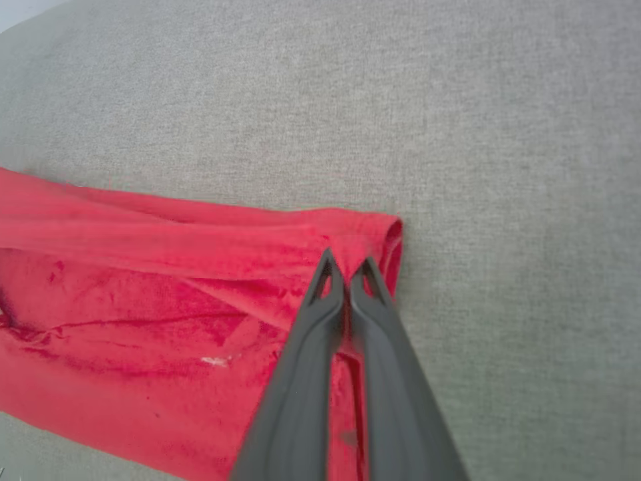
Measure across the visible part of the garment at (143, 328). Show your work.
Real size: about 15.3 cm
Endpoints: (125, 457), (162, 198)
Size in the image = sqrt((162 - 125)^2 + (457 - 198)^2) = 262 px
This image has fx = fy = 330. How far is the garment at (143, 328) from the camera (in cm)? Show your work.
Depth = focal length * real size / size in the image = 330 * 15.3 / 262 = 19.3 cm
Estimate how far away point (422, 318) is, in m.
0.147
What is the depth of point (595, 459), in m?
0.120
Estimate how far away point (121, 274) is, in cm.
20.6
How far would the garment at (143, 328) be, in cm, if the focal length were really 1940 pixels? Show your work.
Depth = focal length * real size / size in the image = 1940 * 15.3 / 262 = 113.3 cm
